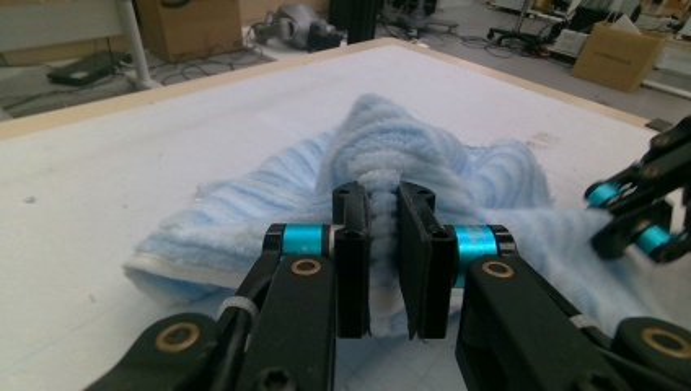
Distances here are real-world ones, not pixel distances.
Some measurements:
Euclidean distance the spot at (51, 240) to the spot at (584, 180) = 39 cm
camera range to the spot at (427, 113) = 38 cm
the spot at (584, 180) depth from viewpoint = 30 cm
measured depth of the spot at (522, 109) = 41 cm
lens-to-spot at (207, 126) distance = 31 cm
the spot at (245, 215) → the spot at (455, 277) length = 11 cm
